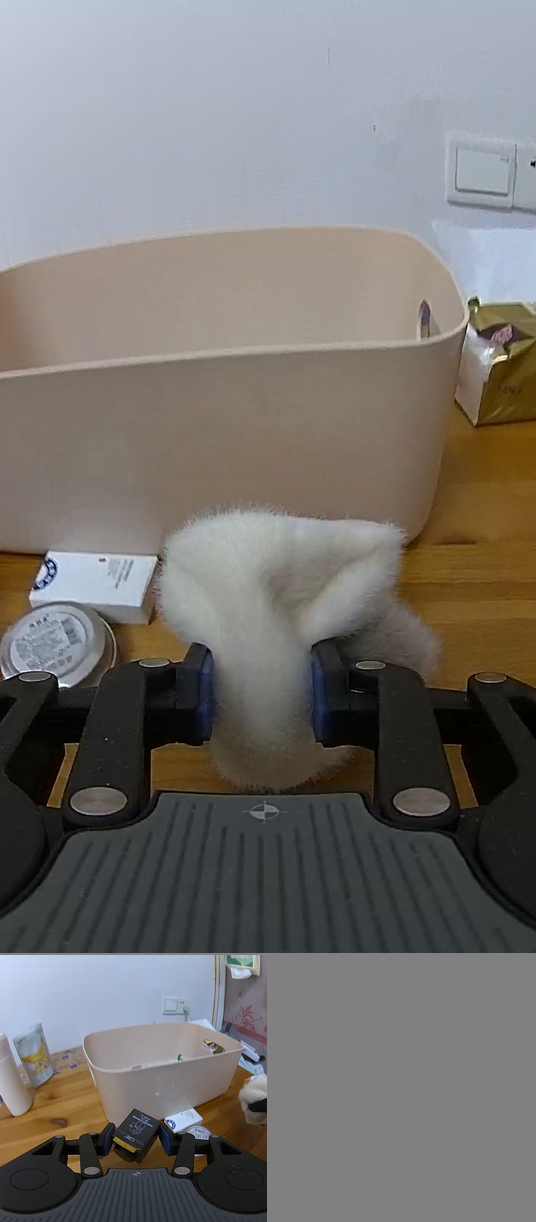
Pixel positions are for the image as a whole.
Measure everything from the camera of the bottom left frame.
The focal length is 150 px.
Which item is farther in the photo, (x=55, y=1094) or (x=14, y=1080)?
(x=55, y=1094)

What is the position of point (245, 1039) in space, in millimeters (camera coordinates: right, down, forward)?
(629, -280, 663)

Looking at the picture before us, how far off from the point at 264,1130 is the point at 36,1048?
0.565 meters

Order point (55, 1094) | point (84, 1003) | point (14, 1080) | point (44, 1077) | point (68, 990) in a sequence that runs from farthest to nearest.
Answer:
point (84, 1003)
point (68, 990)
point (44, 1077)
point (55, 1094)
point (14, 1080)

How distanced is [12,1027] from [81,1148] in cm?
61.4

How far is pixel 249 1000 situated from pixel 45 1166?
96.0 cm

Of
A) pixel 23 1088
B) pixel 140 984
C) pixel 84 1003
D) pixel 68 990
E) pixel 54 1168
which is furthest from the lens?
pixel 140 984

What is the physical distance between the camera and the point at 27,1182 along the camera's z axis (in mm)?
43

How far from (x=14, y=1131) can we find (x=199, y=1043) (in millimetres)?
491

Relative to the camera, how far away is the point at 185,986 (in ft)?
2.039

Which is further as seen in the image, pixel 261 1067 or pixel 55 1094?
pixel 261 1067

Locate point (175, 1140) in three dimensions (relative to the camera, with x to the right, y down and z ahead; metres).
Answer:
(0.031, 0.038, 0.105)

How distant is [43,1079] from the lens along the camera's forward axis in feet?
1.213

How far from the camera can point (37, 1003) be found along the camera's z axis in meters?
0.421

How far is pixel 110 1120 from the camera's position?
0.237 metres

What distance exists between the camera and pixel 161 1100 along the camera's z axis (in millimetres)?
212

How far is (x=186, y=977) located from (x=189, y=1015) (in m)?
0.214

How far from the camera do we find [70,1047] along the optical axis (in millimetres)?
579

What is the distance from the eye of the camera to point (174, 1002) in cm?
65.4

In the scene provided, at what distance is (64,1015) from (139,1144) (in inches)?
22.35

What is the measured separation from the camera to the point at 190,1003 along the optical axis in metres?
0.689

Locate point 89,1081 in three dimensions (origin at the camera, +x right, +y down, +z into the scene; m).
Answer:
(-0.109, -0.019, 0.371)

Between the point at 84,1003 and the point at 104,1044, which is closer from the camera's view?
the point at 104,1044
